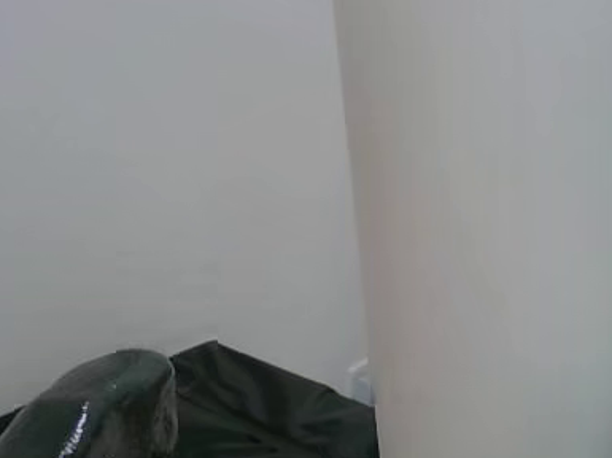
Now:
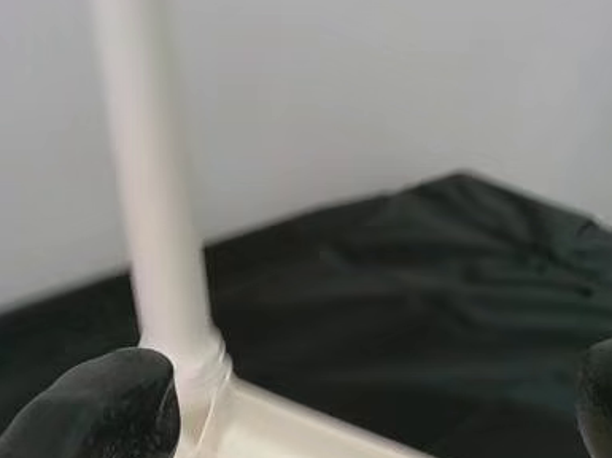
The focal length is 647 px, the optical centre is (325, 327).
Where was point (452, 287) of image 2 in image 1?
out of view
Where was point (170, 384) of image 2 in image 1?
on the gripper
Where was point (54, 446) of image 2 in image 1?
on the gripper
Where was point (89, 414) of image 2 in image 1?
on the gripper
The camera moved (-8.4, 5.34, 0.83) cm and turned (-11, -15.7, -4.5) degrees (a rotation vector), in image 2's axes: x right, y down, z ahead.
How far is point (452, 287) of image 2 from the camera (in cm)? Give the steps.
Match in image 1: out of view, so can't triangulate
Estimated depth ~ 55.1 cm
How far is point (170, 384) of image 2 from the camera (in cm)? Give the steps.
Match in image 1: it moves with the camera, so can't triangulate
Estimated depth ~ 9.6 cm
